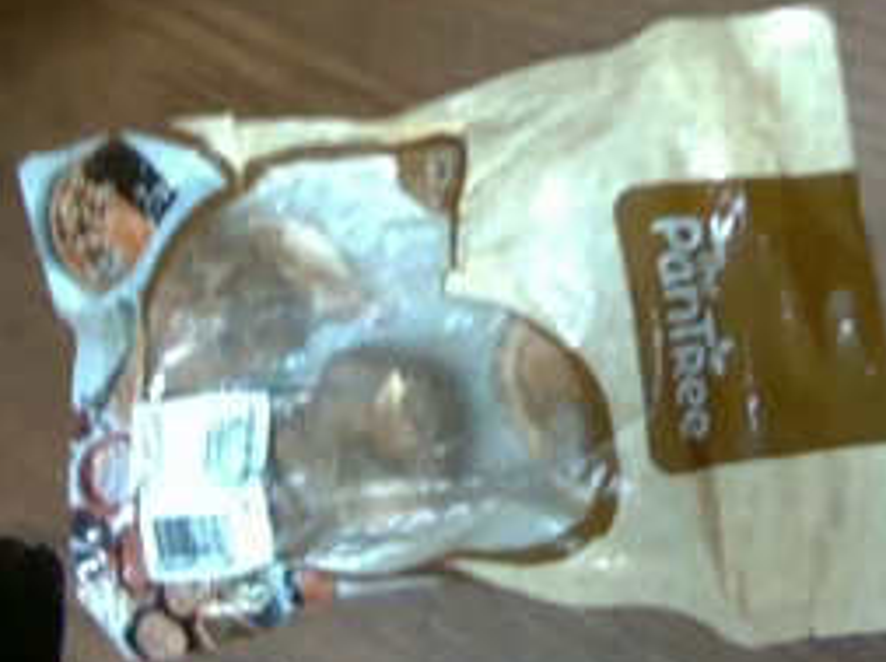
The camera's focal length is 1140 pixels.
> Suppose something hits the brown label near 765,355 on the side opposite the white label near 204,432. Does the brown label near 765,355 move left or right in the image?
left
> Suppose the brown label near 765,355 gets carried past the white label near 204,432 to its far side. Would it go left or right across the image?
left
